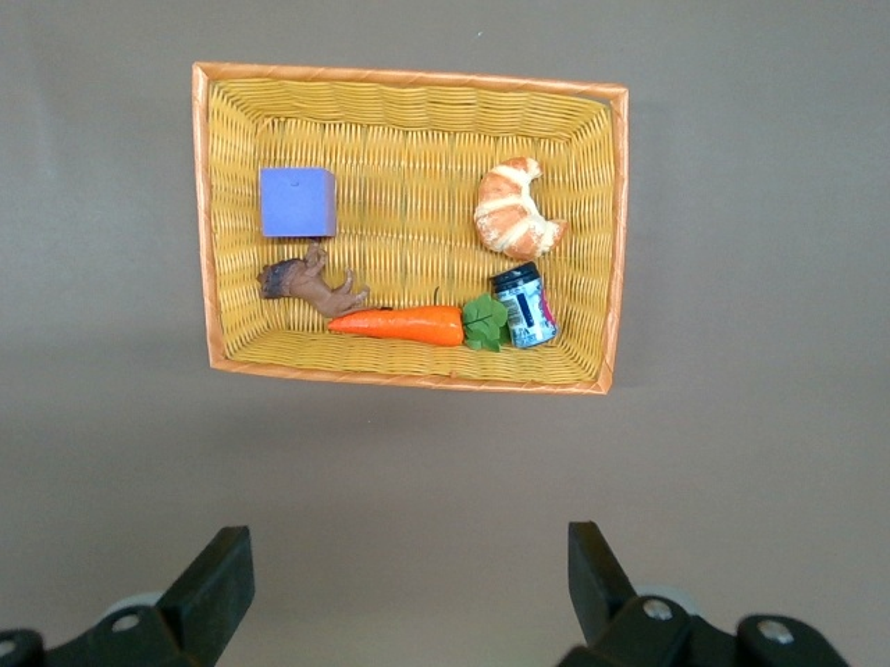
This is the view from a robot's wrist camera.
If a gripper carried one of them right in front of its camera, which would leave less of the scene visible, the basket at <409, 139> or the cube at <298, 204>? The basket.
If this image were projected onto a see-through screen, is the cube at <298, 204> on the right or left for viewers behind the screen? Right.
Which would take fewer copies to span the length of a table: the cube at <298, 204> or the basket at <409, 139>? The basket.
